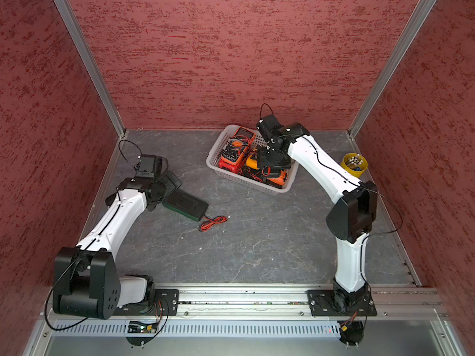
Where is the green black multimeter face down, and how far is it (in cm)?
(194, 208), 92.8 cm
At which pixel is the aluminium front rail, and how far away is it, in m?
(195, 302), 0.767 m
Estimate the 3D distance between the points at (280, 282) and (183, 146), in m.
0.71
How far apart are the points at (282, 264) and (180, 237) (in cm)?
37.4
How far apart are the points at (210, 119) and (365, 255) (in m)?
0.86
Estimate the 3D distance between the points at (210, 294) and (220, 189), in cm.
38.8
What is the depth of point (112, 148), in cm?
120.9
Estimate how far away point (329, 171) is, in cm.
54.9
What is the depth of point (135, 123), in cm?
124.7
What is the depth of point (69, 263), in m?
0.41
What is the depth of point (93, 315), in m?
0.42
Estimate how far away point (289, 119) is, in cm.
122.1
